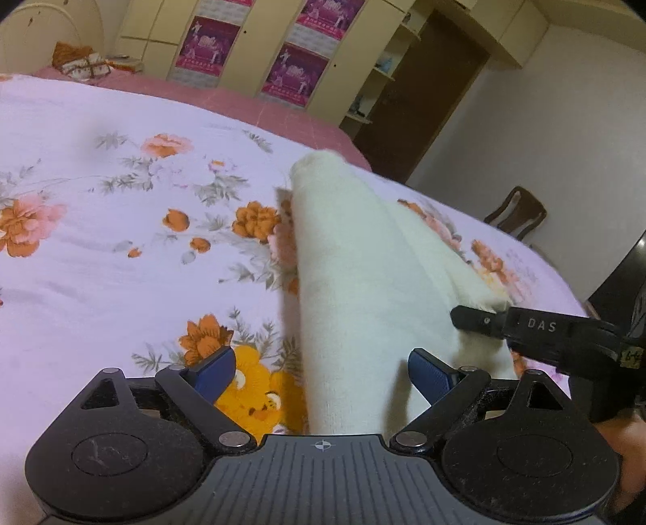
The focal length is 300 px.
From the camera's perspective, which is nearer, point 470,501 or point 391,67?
point 470,501

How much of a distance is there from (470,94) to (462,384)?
3.637 meters

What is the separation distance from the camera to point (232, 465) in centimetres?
5.1

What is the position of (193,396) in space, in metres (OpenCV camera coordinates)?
(-0.038, 0.034, 0.078)

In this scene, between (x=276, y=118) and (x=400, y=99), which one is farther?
(x=400, y=99)

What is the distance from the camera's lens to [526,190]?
1919 millimetres

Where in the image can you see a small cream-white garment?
[355,275]

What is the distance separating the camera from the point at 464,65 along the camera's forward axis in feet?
7.658

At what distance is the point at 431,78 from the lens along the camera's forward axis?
244.3cm

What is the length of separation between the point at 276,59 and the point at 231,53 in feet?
1.178

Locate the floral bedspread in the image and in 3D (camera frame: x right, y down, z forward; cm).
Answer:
[101, 250], at (-13.8, -1.8, 14.9)

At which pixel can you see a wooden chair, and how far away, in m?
(517, 214), 1.958 m

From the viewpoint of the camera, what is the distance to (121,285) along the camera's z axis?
0.470ft

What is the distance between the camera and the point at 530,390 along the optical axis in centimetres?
7.1

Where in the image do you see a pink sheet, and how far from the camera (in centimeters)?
(242,101), 142.5 centimeters

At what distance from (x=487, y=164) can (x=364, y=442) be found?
305.6 cm

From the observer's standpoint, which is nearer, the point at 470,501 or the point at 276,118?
the point at 470,501

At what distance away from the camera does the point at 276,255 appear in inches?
9.04

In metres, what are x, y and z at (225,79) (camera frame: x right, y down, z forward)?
(-0.768, -1.565, 1.885)

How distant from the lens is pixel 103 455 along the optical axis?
4.4 centimetres

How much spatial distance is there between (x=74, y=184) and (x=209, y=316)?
0.516 feet
